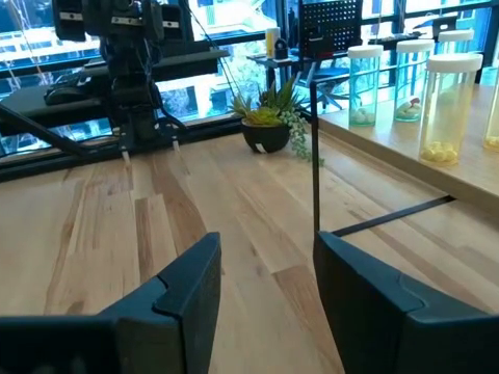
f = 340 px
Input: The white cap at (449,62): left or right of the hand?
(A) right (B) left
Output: (A) right
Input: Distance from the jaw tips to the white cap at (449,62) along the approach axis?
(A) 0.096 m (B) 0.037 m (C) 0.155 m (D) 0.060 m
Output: (A) 0.096 m
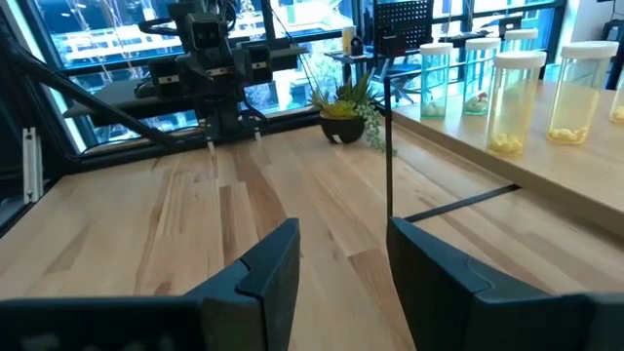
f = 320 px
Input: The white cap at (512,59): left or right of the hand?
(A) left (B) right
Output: (B) right
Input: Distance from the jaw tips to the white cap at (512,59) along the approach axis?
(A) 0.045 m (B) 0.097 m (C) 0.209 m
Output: (B) 0.097 m
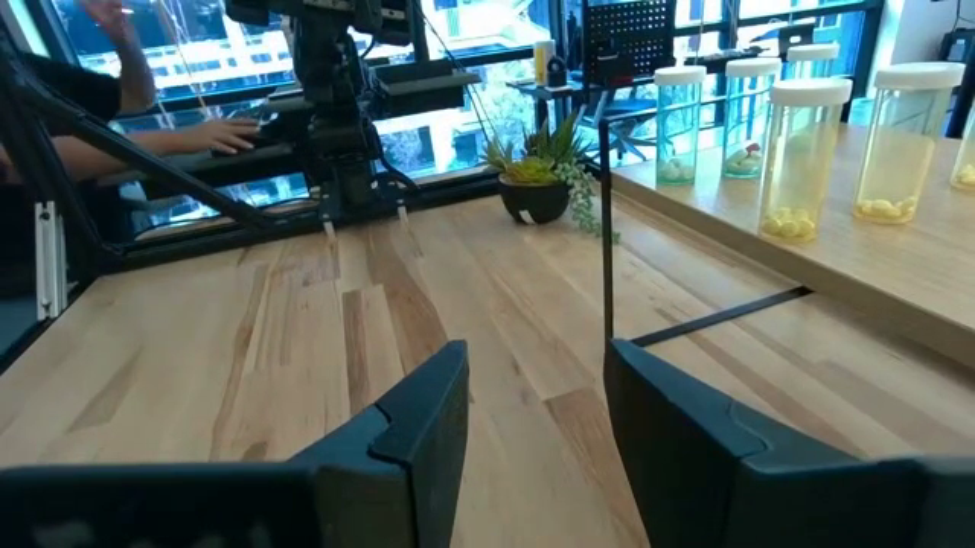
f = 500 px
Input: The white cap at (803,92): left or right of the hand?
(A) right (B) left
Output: (A) right
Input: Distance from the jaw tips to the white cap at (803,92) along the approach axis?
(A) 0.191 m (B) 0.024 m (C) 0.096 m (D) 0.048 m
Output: (C) 0.096 m
